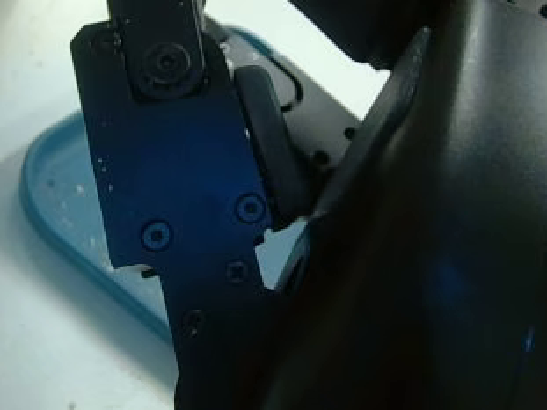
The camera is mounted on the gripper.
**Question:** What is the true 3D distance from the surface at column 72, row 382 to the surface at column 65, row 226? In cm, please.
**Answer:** about 5.4cm

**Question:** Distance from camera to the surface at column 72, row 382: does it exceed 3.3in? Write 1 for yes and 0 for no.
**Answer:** 1

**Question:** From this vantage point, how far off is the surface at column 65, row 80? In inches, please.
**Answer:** about 9.6in

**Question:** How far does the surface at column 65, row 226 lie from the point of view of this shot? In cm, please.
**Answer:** about 19.9cm

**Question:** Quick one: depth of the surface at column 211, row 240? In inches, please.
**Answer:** about 3.1in

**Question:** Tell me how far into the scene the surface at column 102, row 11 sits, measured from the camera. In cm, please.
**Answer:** about 29.0cm

